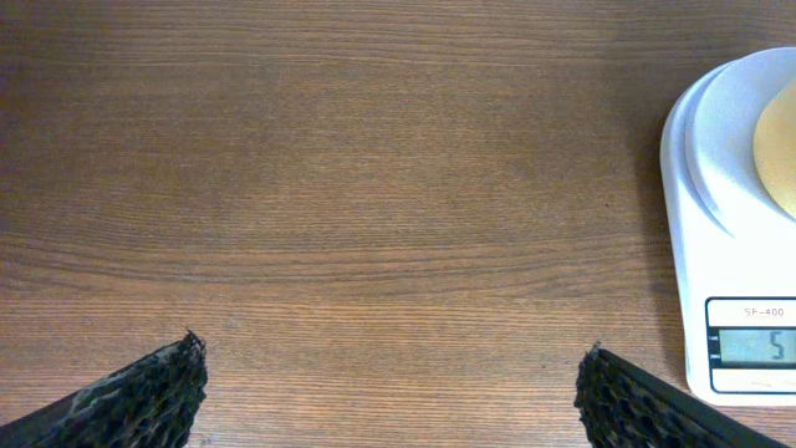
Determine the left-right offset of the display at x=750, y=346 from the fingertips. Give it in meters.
0.207 meters right
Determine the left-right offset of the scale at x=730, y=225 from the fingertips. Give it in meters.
0.199 meters right
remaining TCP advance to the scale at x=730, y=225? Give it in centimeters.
~14.4 centimeters
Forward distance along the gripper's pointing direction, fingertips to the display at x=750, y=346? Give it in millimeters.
~109 millimeters
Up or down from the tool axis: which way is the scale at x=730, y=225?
down
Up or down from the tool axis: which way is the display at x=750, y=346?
down
